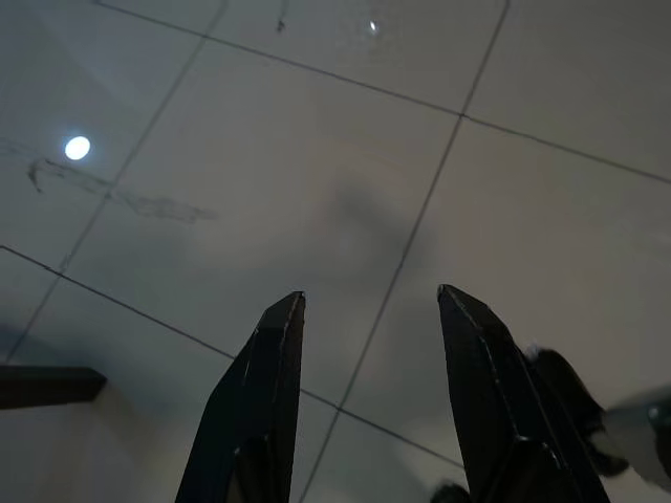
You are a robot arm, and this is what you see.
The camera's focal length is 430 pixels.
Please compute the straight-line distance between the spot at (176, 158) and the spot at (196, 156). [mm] 41 millimetres
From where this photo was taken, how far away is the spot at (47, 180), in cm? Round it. 86 centimetres
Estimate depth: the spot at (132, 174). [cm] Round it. 84 centimetres
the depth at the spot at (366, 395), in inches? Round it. 26 inches
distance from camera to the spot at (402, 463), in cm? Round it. 64 centimetres
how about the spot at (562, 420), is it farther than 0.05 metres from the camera yes
